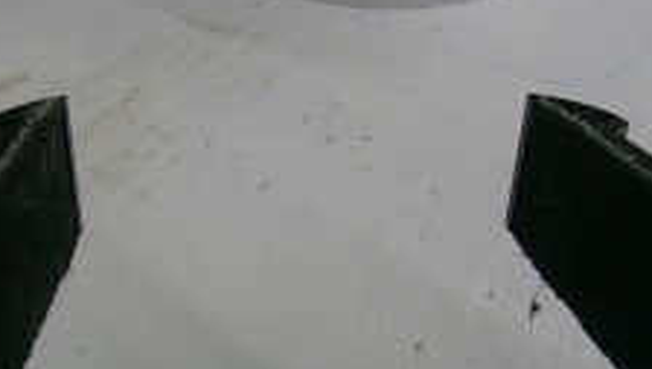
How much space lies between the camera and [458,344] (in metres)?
0.176

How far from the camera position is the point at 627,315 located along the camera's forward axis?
9.0 cm

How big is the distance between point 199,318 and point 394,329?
0.055 metres

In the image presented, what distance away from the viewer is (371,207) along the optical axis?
21.1cm

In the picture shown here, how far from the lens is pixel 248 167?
0.735 feet

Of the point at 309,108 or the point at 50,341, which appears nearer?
the point at 50,341

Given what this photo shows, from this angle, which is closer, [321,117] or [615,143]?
[615,143]

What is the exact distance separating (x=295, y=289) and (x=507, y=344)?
59mm

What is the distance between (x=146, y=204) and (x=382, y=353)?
0.093 metres

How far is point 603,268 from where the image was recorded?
0.310ft

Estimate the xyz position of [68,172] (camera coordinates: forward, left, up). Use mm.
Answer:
(114, 48, 2)

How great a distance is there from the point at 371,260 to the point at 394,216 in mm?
20

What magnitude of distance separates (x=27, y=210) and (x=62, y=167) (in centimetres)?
2.3

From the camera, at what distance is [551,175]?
107 millimetres

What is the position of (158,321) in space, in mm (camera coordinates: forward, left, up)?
(178, 48, -39)

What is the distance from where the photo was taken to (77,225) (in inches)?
4.76

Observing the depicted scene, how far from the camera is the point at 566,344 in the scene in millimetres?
176

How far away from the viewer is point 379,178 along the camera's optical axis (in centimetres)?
22.0

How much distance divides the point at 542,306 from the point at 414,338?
0.038 meters

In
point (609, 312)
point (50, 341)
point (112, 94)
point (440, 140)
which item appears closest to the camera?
point (609, 312)

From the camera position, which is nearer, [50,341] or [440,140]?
[50,341]

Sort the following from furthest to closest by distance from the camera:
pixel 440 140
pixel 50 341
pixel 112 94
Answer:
pixel 112 94 > pixel 440 140 > pixel 50 341

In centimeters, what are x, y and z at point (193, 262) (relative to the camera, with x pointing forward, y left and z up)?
(19.4, 4.1, -2.4)
